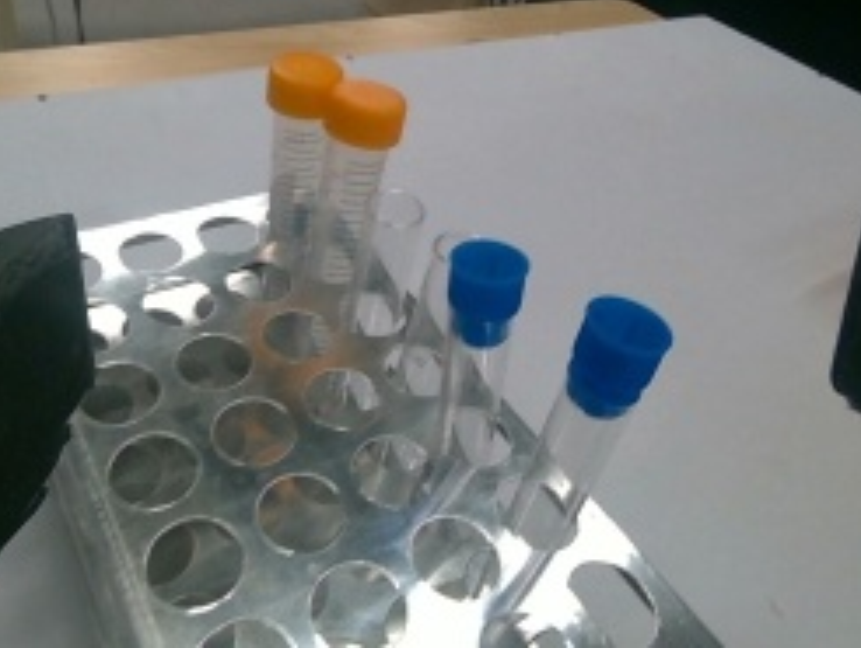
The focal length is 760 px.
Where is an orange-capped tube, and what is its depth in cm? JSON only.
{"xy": [306, 75], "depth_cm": 20.7}
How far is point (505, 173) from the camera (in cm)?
43.2
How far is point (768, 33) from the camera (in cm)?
131.2
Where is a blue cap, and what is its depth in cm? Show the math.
Location: (621, 345)
Opposite edges: (585, 412), (638, 306)
Size in the image = √((638 − 585)² + (412 − 306)²) = 119 px
Actual size ≈ 2.3 cm
Depth = focal length × actual size / size in the image = 760 × 2.3 / 119 = 14.7 cm
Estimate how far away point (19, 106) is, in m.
0.41
